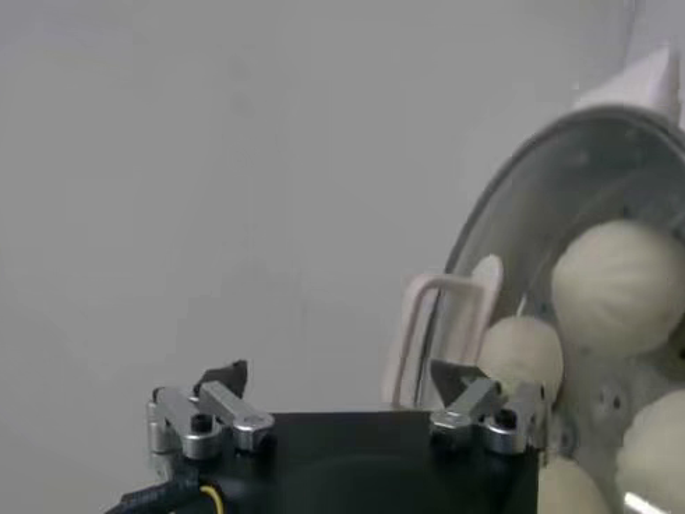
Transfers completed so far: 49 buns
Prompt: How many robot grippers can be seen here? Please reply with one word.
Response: One

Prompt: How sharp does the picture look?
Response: Slightly blurry

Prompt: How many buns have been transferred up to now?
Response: 49 buns

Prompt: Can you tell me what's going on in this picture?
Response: A robot gripper hovers over a pale surface beside a round container holding several white, bun-like items.

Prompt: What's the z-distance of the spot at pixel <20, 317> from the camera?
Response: 520 millimetres

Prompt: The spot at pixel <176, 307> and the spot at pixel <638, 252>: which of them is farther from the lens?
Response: The spot at pixel <176, 307>

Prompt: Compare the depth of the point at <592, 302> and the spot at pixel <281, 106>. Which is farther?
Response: The spot at pixel <281, 106>

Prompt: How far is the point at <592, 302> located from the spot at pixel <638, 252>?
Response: 34 millimetres

